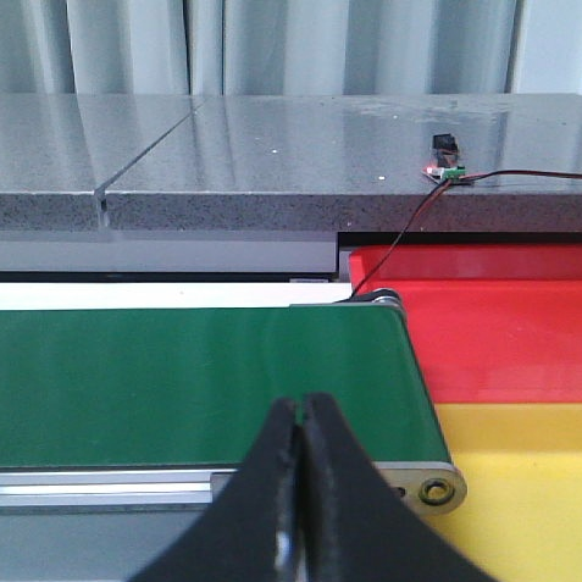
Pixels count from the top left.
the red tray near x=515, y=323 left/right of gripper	Right
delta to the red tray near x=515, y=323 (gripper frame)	Right 18.1 centimeters, then down 14.8 centimeters, then forward 37.6 centimeters
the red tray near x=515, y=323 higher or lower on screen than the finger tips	Higher
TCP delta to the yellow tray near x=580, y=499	Right 15.2 centimeters, then down 16.2 centimeters, then forward 17.5 centimeters
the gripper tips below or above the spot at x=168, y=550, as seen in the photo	Above
